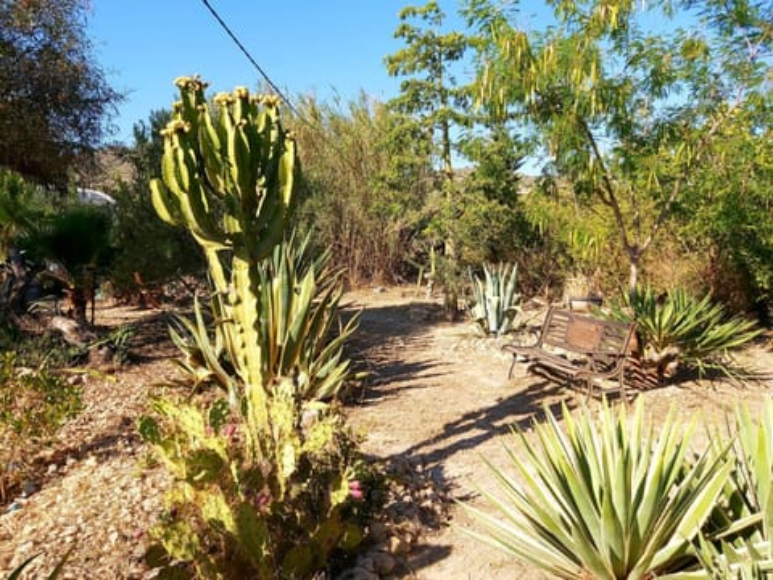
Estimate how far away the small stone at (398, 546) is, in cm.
278.1
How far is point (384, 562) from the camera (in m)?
2.648
